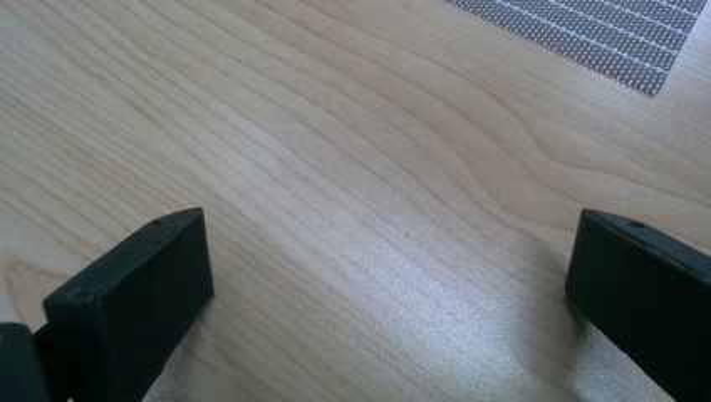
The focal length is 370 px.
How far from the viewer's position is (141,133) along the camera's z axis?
0.119 metres

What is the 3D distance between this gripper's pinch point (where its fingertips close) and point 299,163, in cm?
3.2

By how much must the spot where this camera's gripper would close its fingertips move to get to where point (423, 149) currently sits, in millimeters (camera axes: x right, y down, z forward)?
(13, -23, 3)

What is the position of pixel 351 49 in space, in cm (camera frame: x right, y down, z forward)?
(-0.1, -5.6, 13.5)

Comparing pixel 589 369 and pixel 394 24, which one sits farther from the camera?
pixel 394 24

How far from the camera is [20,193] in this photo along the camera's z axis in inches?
4.28

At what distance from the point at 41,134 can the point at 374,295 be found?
12.0cm

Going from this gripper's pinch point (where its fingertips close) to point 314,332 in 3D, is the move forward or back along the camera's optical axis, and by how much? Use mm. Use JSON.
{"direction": "back", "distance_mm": 22}

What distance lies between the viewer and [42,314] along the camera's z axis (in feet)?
0.308

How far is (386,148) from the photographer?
115 millimetres

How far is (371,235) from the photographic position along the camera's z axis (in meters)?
0.103

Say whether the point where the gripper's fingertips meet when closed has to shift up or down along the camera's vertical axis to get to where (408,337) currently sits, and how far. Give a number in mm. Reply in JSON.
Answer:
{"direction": "down", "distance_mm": 28}

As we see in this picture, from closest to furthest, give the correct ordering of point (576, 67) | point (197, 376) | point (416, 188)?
1. point (197, 376)
2. point (416, 188)
3. point (576, 67)

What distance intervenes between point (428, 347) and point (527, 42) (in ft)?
0.382

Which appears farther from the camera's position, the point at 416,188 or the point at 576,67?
the point at 576,67

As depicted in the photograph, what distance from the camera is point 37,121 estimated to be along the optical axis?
0.121m

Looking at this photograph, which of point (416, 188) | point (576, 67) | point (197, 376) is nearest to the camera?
point (197, 376)

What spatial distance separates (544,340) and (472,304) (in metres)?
0.019

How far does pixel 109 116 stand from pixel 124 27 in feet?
0.146

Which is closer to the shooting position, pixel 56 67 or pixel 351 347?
pixel 351 347

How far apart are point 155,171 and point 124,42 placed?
2.47 inches

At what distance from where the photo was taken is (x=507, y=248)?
0.100 m

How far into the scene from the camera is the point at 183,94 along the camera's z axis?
0.413 ft

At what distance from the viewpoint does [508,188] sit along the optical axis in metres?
0.109

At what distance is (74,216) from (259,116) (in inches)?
2.43

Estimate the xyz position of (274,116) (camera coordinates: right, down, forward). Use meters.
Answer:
(-0.027, -0.028, 0.121)

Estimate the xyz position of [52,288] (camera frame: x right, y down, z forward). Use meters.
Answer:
(-0.080, 0.023, 0.096)
